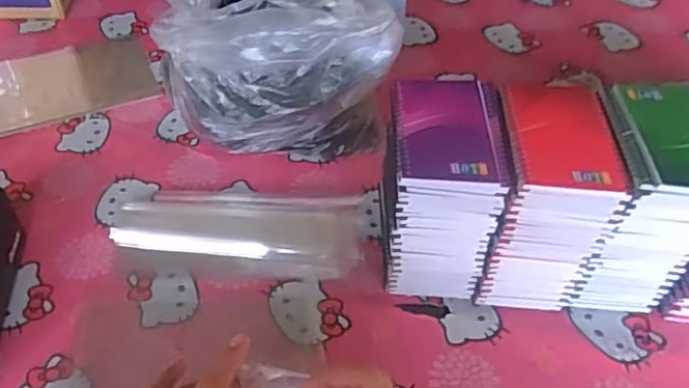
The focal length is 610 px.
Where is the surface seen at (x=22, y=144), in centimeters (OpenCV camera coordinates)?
(-44.6, -6.7, 79.3)

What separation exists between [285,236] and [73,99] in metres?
0.638

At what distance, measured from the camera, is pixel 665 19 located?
3.637ft

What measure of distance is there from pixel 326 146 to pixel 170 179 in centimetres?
20.9

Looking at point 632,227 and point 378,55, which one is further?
point 378,55

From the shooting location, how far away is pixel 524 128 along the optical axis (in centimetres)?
57.6

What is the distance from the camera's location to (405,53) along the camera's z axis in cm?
99.4

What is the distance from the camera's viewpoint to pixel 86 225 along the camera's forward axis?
0.713 metres

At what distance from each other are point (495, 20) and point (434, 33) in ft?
0.381

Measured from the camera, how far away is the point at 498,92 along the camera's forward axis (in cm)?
60.7

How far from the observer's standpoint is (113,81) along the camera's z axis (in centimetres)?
129.0

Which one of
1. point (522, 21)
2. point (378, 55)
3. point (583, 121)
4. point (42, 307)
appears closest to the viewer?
point (583, 121)

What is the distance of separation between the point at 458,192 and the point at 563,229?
10.6 cm

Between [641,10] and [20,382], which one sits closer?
[20,382]

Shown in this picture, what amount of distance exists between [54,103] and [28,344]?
2.067 feet

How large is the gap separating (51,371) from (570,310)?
0.549 metres

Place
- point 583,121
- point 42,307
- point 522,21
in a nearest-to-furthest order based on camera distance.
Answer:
point 583,121 → point 42,307 → point 522,21

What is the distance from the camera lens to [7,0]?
96.3 centimetres

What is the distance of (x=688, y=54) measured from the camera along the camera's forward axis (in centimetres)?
104.9

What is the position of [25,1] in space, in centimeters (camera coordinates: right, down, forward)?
(-54.5, -32.9, 96.6)

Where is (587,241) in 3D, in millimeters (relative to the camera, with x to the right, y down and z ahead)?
(217, 41, 594)

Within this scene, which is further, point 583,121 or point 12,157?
point 12,157

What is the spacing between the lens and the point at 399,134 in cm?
55.6
